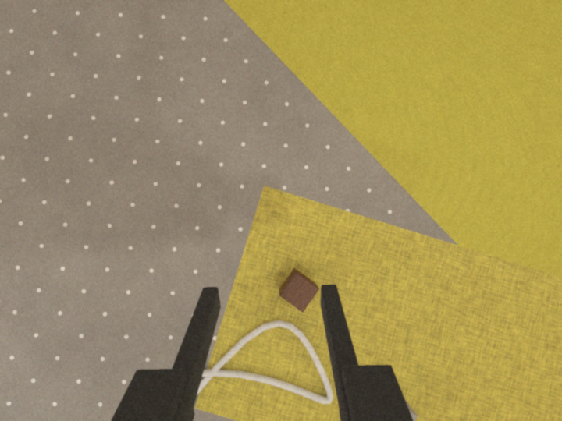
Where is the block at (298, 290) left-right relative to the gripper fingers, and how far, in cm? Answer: 2.3 centimetres right
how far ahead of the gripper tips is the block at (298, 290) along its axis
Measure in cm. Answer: 6.8 centimetres
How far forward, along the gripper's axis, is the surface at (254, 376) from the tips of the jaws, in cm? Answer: 4.7 centimetres
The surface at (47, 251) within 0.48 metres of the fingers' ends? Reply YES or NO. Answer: YES
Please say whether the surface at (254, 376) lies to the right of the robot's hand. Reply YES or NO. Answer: NO
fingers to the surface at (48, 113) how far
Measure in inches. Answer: 11.5 inches
